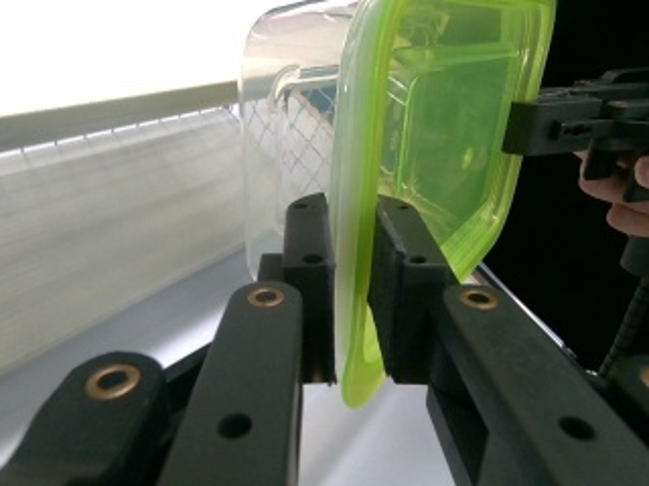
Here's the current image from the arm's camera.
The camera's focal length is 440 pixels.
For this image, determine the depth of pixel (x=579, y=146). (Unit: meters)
0.207 meters
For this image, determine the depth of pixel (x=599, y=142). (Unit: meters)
0.206 meters
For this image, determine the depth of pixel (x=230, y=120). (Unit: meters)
0.487 meters
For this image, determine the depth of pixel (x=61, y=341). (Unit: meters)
0.285 meters
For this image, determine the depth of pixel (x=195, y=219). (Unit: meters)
0.383 meters
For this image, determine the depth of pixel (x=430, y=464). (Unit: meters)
0.375 meters
